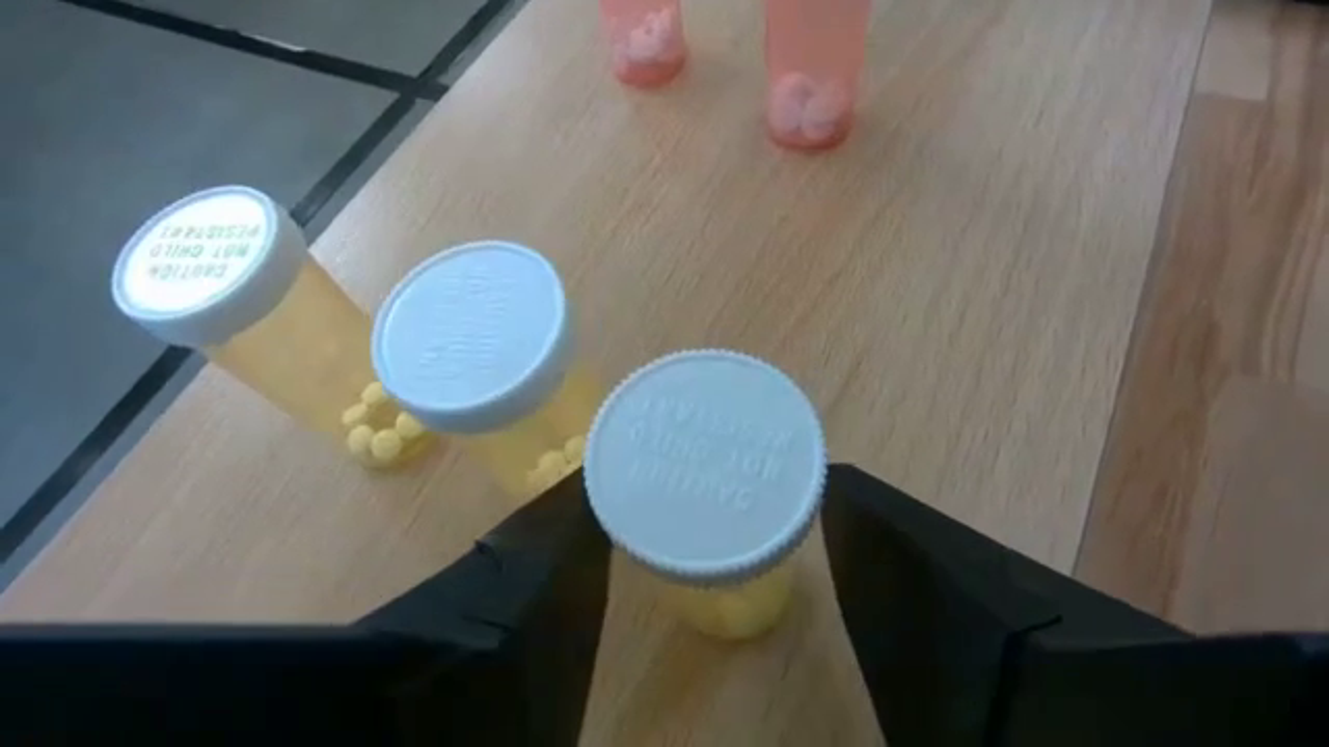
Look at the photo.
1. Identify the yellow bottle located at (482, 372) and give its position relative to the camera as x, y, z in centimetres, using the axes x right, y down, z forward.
(-2.2, -0.1, 7.9)
